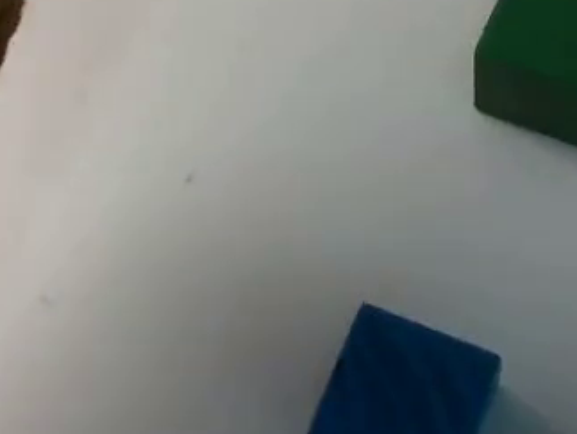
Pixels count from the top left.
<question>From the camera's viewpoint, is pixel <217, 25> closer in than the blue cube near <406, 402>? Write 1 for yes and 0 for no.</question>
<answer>0</answer>
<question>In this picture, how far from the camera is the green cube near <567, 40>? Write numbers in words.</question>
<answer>Thirty-nine centimetres</answer>
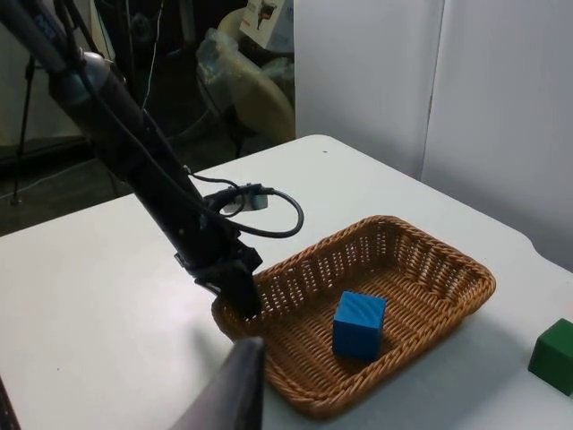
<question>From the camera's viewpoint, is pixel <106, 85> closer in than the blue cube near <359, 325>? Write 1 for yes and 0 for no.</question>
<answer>1</answer>
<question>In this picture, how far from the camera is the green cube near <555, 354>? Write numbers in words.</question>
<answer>Fifty-seven centimetres</answer>
